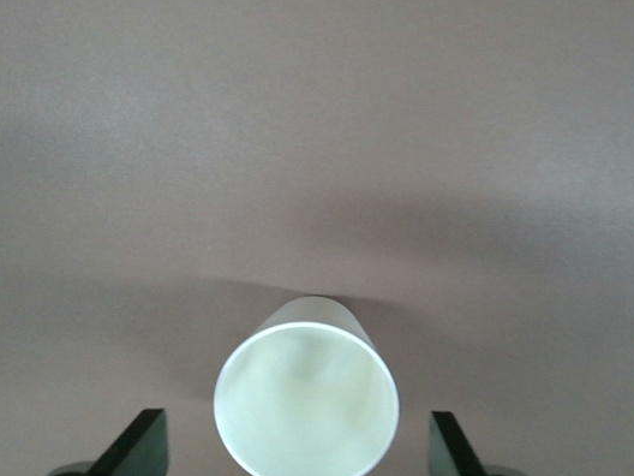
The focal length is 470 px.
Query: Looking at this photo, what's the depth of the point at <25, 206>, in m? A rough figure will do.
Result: About 0.26 m
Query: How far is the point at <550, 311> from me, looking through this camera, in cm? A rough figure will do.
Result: About 27 cm
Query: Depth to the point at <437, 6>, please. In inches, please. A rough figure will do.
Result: About 10 in
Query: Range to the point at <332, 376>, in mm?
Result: About 268 mm
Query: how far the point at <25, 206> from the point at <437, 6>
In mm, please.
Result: About 249 mm
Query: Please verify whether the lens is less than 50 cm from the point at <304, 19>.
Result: Yes
